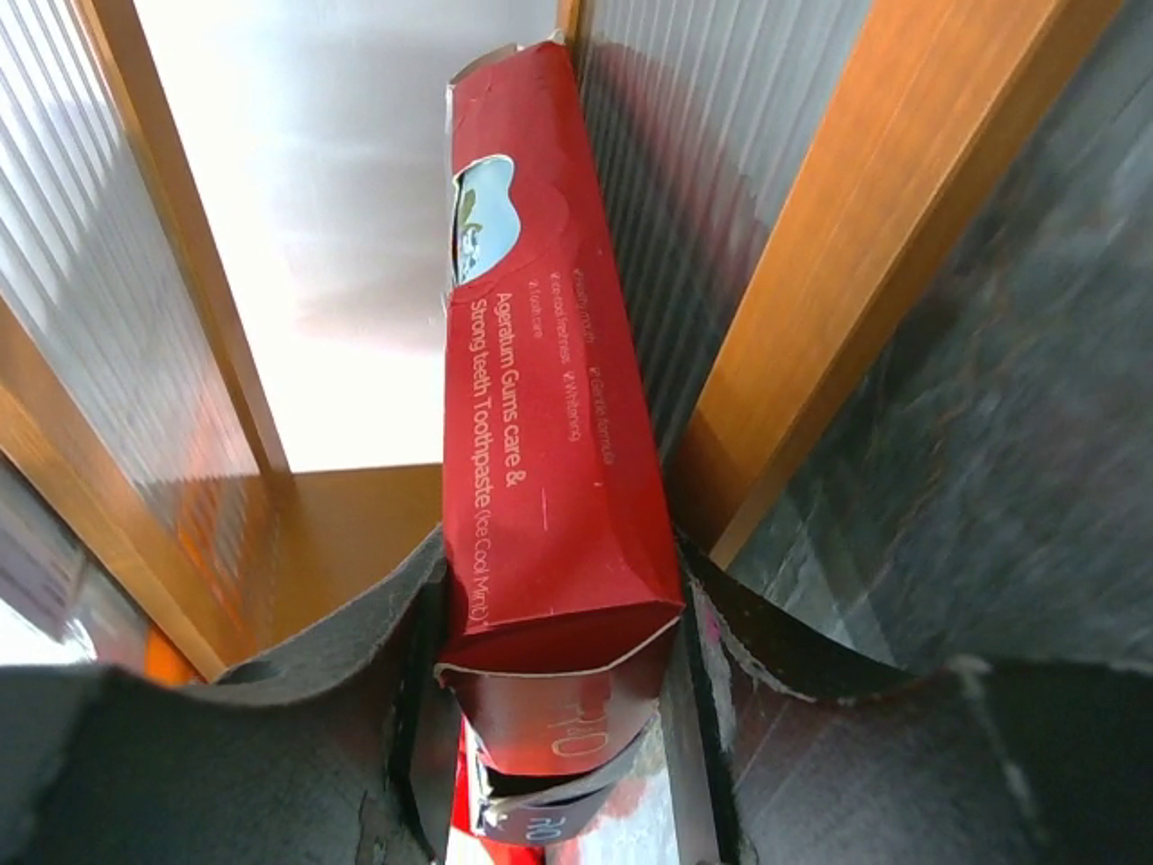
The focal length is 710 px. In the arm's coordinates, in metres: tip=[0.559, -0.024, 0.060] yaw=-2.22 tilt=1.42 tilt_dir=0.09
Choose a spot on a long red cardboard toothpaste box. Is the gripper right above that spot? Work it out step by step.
Long red cardboard toothpaste box: pixel (566, 604)
Spot straight below the gripper: (767, 522)
Error right in the image ≈ 0.045 m (measured parallel to the ground, though from here the point appears left of the landing spot)
Error up in the image ≈ -0.003 m
Image right, in the arm's axes = (cos(yaw), sin(yaw)) = (cos(-2.22), sin(-2.22)) = (-0.605, -0.797)
Image up, in the arm's axes = (-sin(yaw), cos(yaw)) = (0.797, -0.605)
Move = error right × image right + error up × image up = 0.045 × (-0.605, -0.797) + (-0.003) × (0.797, -0.605) = (-0.030, -0.034) m
Target = tip + move = (0.559, -0.024) + (-0.030, -0.034) = (0.529, -0.058) m
Distance to move = √((-0.030)² + (-0.034)²) = 0.045 m
Lined up (within 0.02 m)? 0.045 ≥ 0.02, so no
